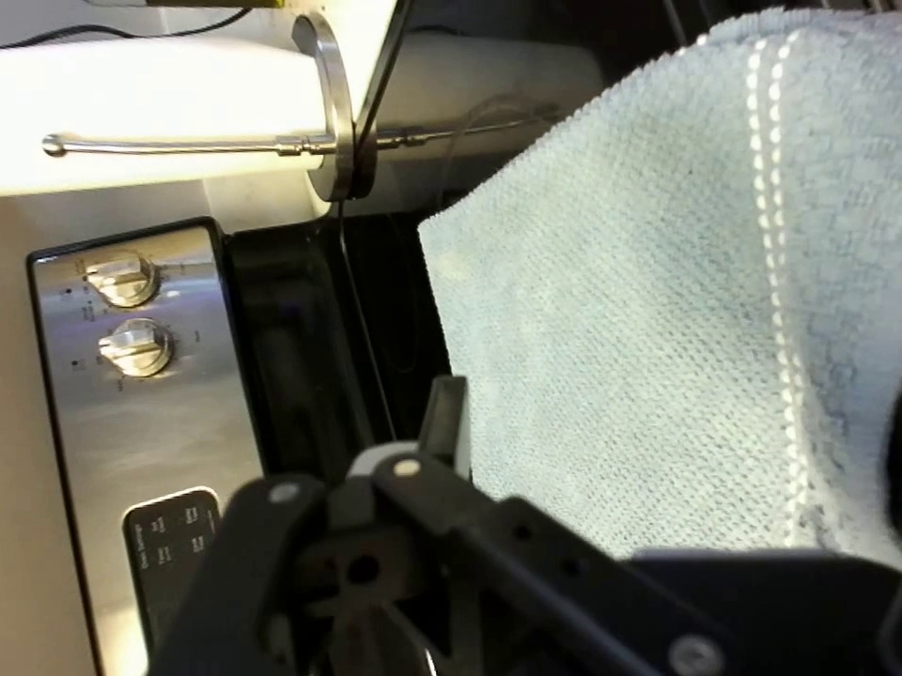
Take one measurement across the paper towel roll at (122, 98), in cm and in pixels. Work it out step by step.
Actual size ≈ 11.4 cm
Endpoints: (117, 41), (130, 184)
Size in the image = sqrt((130 - 117)^2 + (184 - 41)^2) = 144 px
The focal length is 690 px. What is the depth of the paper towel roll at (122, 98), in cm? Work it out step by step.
Distance = focal length * actual size / size in the image = 690 * 11.4 / 144 = 54.6 cm
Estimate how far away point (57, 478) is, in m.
0.60
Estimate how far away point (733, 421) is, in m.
0.23
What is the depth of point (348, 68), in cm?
57.8
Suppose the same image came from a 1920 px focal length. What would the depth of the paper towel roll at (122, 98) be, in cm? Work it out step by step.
Distance = focal length * actual size / size in the image = 1920 * 11.4 / 144 = 152.0 cm
